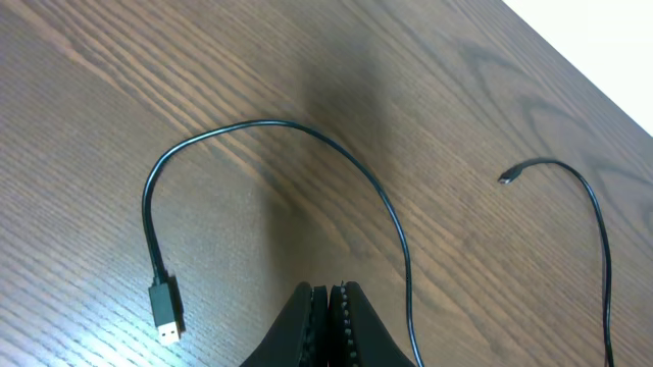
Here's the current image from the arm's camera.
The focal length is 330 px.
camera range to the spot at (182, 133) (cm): 25.3
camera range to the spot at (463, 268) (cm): 30.6
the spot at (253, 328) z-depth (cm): 24.3
